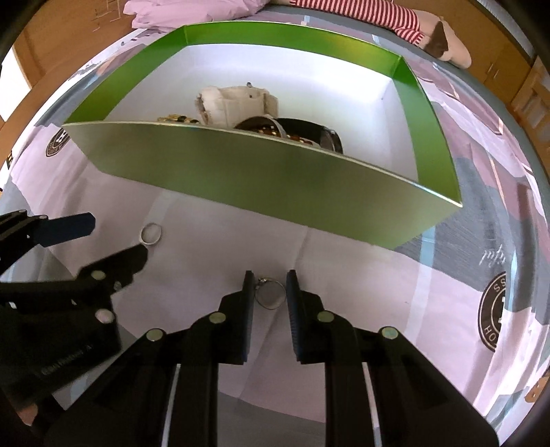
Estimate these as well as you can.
**Question:** In this image, is the spot at (x=281, y=120) over 31 cm away from the camera? True or false?
**Answer:** false

**Question:** In this picture, how far from the camera is the spot at (x=251, y=403)? In cm, please.
**Answer:** Roughly 9.6 cm.

**Question:** Say whether the spot at (x=333, y=322) is located less than 12 cm from the camera that shot this. True or false?
**Answer:** true

**Question:** camera to the spot at (x=261, y=308) distance pls
In cm, please.
**Answer:** Approximately 12.2 cm.

**Question:** the depth at the spot at (x=126, y=238)? In cm, please.
**Answer:** I'd say 13.5 cm.

**Question:** is the spot at (x=300, y=87) further away than 50 cm from cam
True or false?
**Answer:** false

